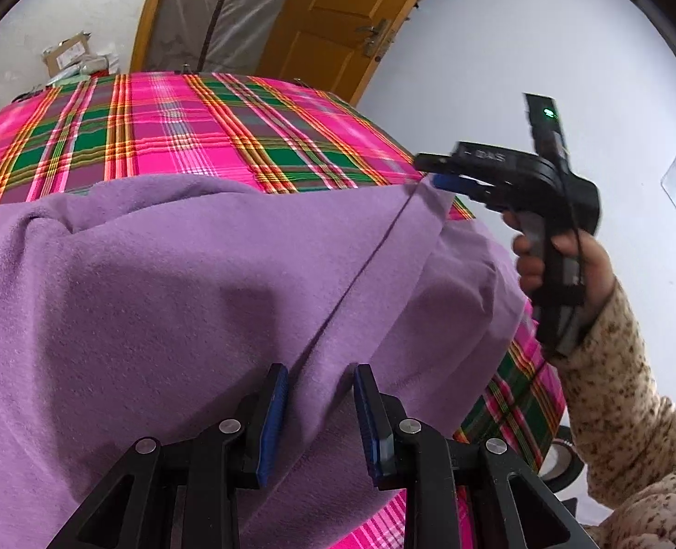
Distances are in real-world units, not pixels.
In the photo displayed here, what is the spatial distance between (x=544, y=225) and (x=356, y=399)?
0.661 feet

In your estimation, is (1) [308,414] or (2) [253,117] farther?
(2) [253,117]

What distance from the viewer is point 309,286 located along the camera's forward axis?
5.69 inches

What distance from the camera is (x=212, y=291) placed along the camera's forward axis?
0.112m

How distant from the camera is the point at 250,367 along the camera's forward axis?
0.110m

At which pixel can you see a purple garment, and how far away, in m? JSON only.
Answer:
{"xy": [165, 304], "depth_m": 0.097}

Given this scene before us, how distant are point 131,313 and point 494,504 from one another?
0.428 ft

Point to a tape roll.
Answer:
(561,461)

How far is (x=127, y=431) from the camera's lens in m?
0.072

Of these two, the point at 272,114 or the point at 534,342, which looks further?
the point at 272,114

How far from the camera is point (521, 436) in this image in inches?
6.55

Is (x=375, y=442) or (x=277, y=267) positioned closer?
(x=375, y=442)

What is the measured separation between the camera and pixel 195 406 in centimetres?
9.1

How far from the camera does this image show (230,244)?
130 millimetres

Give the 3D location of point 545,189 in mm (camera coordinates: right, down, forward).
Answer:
(147, -64, 156)

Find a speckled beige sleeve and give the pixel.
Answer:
[612,374]

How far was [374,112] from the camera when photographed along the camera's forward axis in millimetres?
1196

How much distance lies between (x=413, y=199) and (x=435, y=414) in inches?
7.49

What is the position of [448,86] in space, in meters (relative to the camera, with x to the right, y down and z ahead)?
(0.447, -0.757, 0.894)

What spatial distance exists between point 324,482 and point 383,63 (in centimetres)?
148.3
